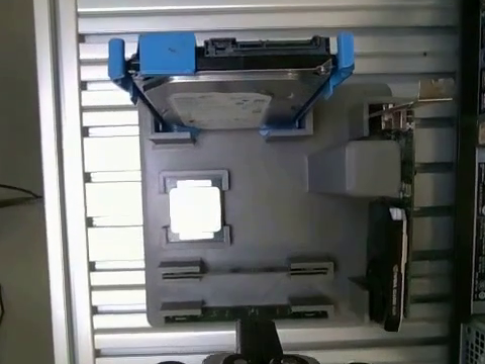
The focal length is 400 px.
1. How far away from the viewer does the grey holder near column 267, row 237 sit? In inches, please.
Around 13.5 inches.
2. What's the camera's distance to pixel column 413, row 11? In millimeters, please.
Around 362 millimeters.
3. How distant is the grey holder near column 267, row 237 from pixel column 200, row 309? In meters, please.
Around 0.083 meters.
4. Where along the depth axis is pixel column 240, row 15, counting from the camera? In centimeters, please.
Around 35.6 centimeters.
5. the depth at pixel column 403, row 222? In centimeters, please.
Around 27.3 centimeters.
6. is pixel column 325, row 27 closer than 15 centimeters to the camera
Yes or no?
No.
